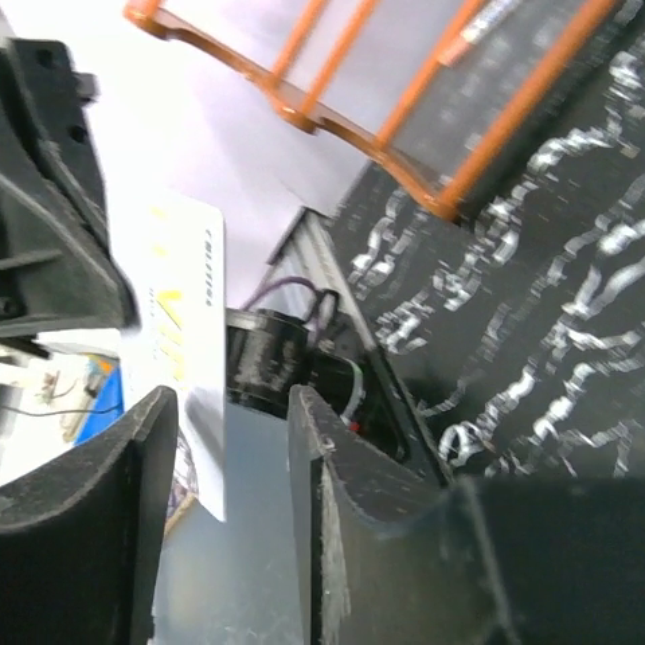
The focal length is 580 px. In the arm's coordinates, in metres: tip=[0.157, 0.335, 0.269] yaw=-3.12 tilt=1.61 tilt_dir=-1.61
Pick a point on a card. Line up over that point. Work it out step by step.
Card: pixel (188, 309)
Going straight down, the gripper lands at: (229, 397)
Offset right in the image ≈ 0.013 m (as if seen from straight overhead; perspective puts the point's pixel left of the landing spot)
Offset up in the image ≈ 0.011 m
Image right, in the arm's axes = (cos(yaw), sin(yaw)) = (cos(-3.12), sin(-3.12)) = (-1.000, -0.022)
Image up, in the arm's axes = (-sin(yaw), cos(yaw)) = (0.022, -1.000)
Move = offset right * image right + offset up * image up = 0.013 * (-1.000, -0.022) + 0.011 * (0.022, -1.000) = (-0.013, -0.011) m
New position = tip + move = (0.157, 0.335) + (-0.013, -0.011) = (0.144, 0.324) m
Distance to move = sqrt((-0.013)^2 + (-0.011)^2) = 0.017 m
Lined up before moving (within 0.02 m)? 0.017 < 0.02, so yes
